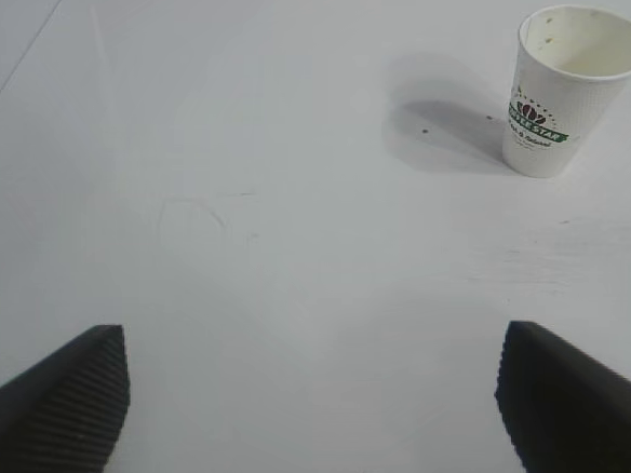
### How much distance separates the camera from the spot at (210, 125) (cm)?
Approximately 50.8cm.

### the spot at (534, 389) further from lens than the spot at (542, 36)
No.

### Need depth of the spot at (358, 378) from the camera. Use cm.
Approximately 36.8cm.

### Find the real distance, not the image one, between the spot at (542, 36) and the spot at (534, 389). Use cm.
Approximately 37.9cm.

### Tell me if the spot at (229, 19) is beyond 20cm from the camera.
Yes.

